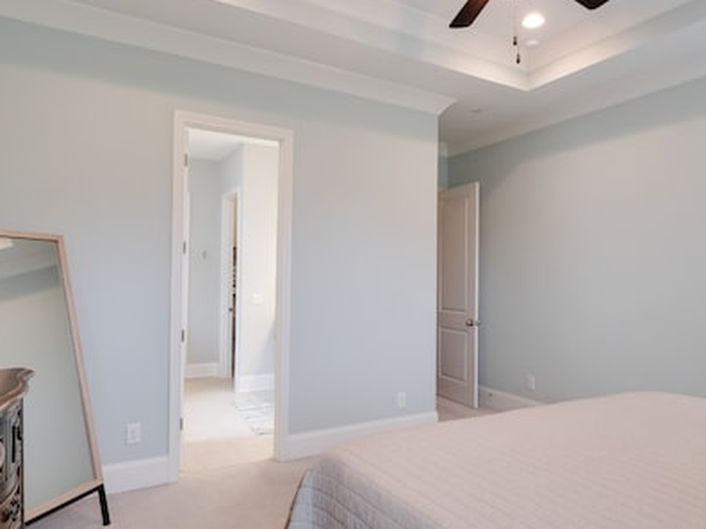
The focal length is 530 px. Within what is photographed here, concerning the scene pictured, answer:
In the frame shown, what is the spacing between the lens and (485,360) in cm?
493

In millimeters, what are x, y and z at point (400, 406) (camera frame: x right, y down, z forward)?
(361, 1074, 3927)

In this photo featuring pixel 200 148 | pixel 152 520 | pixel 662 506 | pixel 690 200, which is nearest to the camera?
pixel 662 506

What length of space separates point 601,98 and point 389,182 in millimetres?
1699

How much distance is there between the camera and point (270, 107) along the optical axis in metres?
3.44

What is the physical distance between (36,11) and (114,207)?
1039 mm

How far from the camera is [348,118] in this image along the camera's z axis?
3724 millimetres

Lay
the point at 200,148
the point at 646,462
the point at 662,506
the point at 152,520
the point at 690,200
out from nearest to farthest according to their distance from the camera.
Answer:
the point at 662,506
the point at 646,462
the point at 152,520
the point at 690,200
the point at 200,148

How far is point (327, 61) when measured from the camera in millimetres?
3425

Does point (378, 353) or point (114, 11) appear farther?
point (378, 353)

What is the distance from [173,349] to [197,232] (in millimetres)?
3563

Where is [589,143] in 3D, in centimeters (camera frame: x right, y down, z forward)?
(184, -94, 400)

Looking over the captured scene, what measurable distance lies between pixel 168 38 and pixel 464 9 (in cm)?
171

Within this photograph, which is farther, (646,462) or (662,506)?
(646,462)

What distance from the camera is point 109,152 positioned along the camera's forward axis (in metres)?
2.97

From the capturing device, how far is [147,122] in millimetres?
3063

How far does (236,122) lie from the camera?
3320 millimetres

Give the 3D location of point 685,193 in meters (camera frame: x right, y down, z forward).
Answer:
(2.19, -0.47, 3.36)

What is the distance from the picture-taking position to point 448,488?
1.35 meters

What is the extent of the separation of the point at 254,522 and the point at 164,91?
241 cm

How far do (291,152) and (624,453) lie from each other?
2.63 meters

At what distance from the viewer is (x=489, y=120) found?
454cm

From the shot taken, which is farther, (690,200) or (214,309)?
(214,309)
